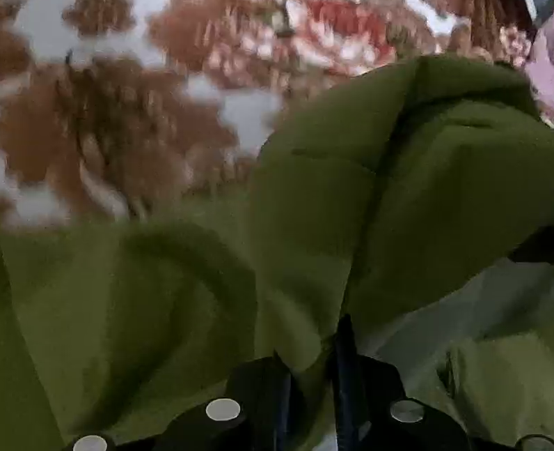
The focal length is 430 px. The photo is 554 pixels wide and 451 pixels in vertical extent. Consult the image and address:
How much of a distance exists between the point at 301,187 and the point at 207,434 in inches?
2.48

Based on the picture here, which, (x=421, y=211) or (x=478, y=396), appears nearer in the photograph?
(x=421, y=211)

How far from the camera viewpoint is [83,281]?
0.201 m

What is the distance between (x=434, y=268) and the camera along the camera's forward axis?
0.114m

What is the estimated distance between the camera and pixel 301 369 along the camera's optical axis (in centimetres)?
9.6

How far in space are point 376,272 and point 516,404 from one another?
11.29 inches

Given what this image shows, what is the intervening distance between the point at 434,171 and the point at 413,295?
37mm

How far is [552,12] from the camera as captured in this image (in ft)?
2.597

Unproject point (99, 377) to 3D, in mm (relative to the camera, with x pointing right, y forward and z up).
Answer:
(-84, 179, -70)

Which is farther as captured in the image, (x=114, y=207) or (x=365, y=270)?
(x=114, y=207)

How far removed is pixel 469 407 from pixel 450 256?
0.241 metres

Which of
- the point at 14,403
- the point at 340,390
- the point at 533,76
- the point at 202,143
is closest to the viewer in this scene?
the point at 340,390

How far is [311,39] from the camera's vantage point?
0.526 metres

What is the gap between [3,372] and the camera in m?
0.199

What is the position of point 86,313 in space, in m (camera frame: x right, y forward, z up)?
(-0.094, 0.193, -0.043)

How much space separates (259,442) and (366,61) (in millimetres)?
556

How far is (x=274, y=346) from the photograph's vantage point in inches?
3.99

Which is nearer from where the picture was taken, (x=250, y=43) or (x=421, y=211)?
(x=421, y=211)

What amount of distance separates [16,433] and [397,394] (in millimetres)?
215

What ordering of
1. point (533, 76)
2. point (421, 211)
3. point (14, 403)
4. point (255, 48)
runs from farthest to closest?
point (533, 76), point (255, 48), point (14, 403), point (421, 211)

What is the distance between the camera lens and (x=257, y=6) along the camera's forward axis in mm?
501

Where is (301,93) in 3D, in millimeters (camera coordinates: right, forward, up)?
(25, 448, 143)

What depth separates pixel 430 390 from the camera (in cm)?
28.6
